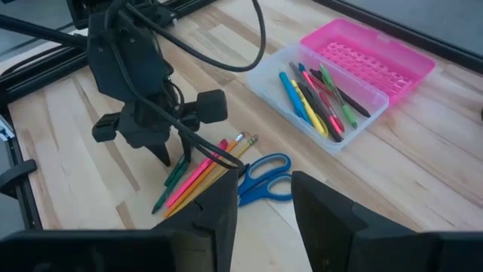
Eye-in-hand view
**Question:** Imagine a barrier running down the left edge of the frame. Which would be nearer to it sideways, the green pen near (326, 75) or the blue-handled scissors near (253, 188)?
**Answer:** the blue-handled scissors

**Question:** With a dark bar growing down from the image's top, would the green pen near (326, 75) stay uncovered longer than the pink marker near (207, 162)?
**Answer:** no

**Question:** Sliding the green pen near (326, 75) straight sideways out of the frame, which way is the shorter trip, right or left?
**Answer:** right

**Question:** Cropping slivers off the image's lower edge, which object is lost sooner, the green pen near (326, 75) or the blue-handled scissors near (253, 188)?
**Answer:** the blue-handled scissors

